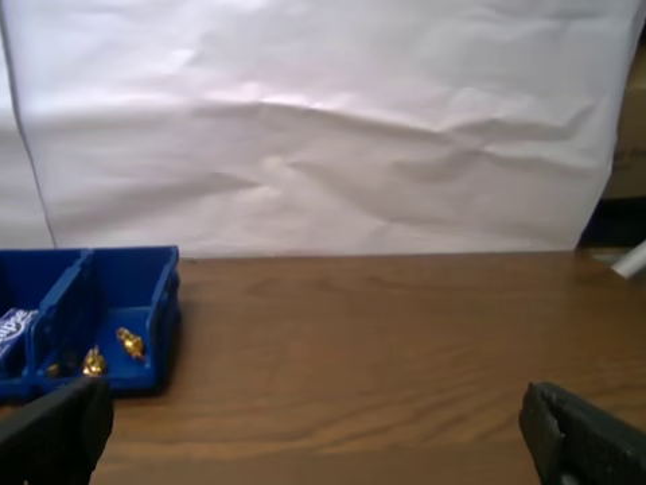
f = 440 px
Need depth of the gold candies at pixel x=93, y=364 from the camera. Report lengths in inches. 16.3 inches
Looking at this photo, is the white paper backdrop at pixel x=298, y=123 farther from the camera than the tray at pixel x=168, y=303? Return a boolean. true
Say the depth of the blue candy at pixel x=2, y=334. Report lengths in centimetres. 39.5 centimetres
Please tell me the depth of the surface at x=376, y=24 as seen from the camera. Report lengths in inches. 21.0 inches
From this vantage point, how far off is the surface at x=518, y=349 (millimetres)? 489 millimetres
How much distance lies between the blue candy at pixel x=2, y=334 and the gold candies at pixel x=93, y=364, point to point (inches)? 3.3 inches
